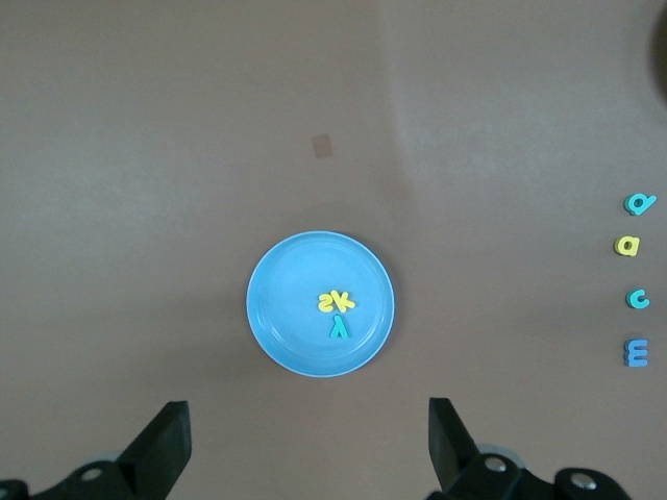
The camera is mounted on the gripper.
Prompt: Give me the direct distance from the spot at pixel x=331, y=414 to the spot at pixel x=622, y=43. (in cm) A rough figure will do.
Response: around 62 centimetres

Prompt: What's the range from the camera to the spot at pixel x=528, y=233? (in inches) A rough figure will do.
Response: around 21 inches

